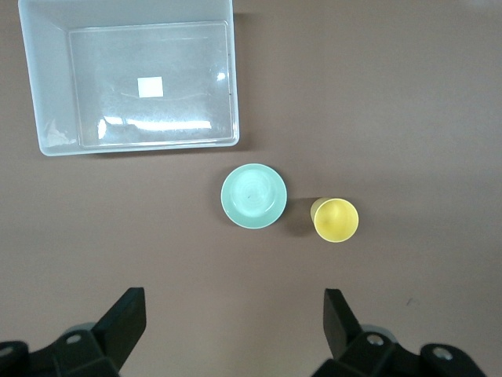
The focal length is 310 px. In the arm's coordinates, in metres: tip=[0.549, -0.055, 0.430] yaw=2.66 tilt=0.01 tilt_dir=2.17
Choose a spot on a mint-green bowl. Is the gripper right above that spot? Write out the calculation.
Mint-green bowl: pixel (253, 190)
Spot straight below the gripper: (245, 202)
Gap right in the image: about 0.016 m
Gap up in the image: about 0.024 m
Image right, in the arm's axes = (cos(yaw), sin(yaw)) = (cos(2.66), sin(2.66)) = (-0.886, 0.463)
Image up, in the arm's axes = (-sin(yaw), cos(yaw)) = (-0.463, -0.886)
Move = gap right * image right + gap up * image up = 0.016 * (-0.886, 0.463) + 0.024 * (-0.463, -0.886) = (-0.025, -0.014) m
Goal = tip + move = (0.549, -0.055) + (-0.025, -0.014) = (0.524, -0.069) m
Length of the move = sqrt((-0.025)^2 + (-0.014)^2) = 0.029 m
Lined up (within 0.02 m)? 0.029 >= 0.02, so no
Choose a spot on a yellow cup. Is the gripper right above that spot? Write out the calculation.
Yellow cup: pixel (335, 217)
Spot straight below the gripper: (245, 202)
Gap right in the image: about 0.169 m
Gap up in the image: about -0.030 m
Image right, in the arm's axes = (cos(yaw), sin(yaw)) = (cos(2.66), sin(2.66)) = (-0.886, 0.463)
Image up, in the arm's axes = (-sin(yaw), cos(yaw)) = (-0.463, -0.886)
Move = gap right * image right + gap up * image up = 0.169 * (-0.886, 0.463) + (-0.030) * (-0.463, -0.886) = (-0.136, 0.105) m
Goal = tip + move = (0.549, -0.055) + (-0.136, 0.105) = (0.413, 0.050) m
Length of the move = sqrt((-0.136)^2 + 0.105^2) = 0.172 m
Lined up (within 0.02 m)? 0.172 >= 0.02, so no
